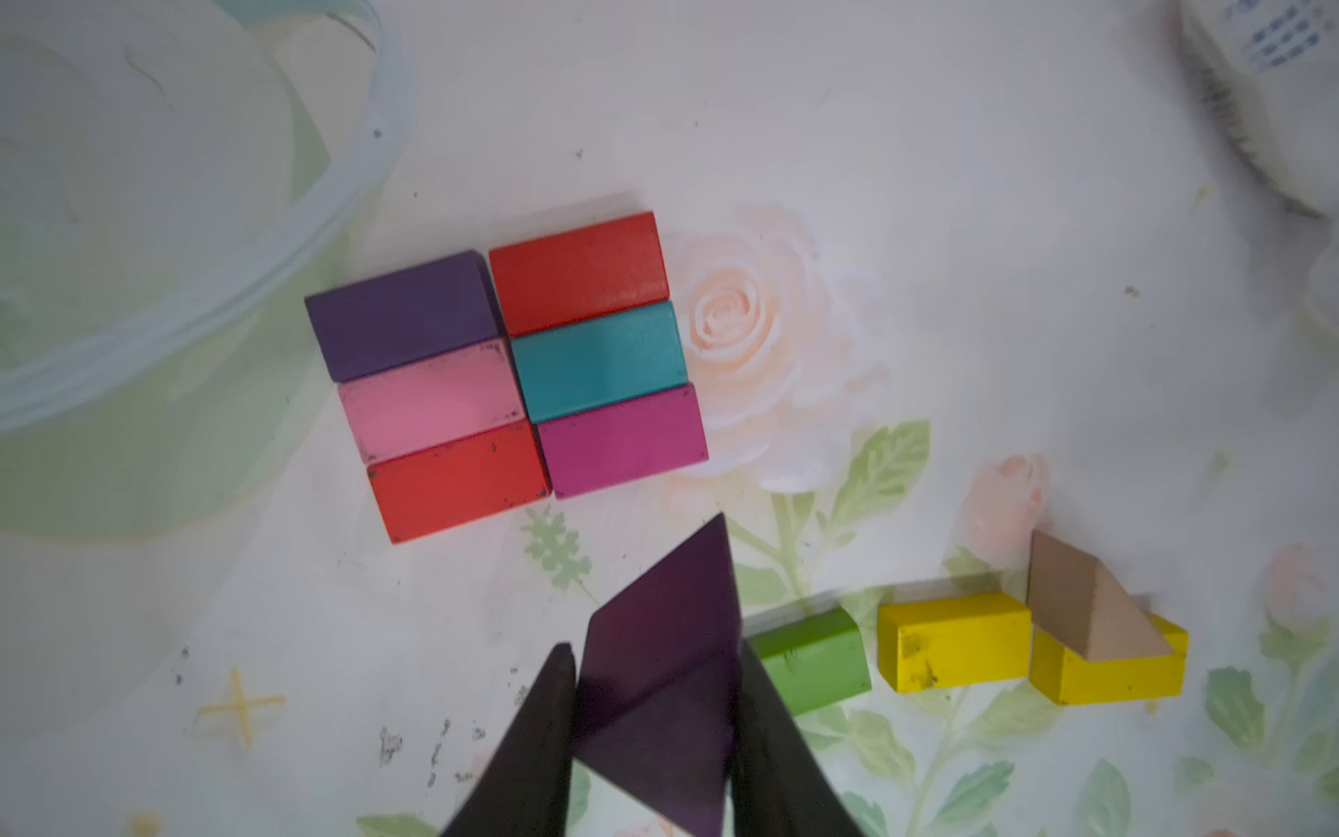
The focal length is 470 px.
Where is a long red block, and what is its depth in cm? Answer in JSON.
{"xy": [583, 274], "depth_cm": 17.2}
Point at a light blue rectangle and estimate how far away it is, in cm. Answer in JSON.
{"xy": [602, 361], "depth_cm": 17.6}
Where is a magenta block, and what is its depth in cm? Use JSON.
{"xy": [630, 440], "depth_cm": 18.0}
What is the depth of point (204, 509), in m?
0.18
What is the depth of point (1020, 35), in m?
0.19
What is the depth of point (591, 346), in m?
0.17
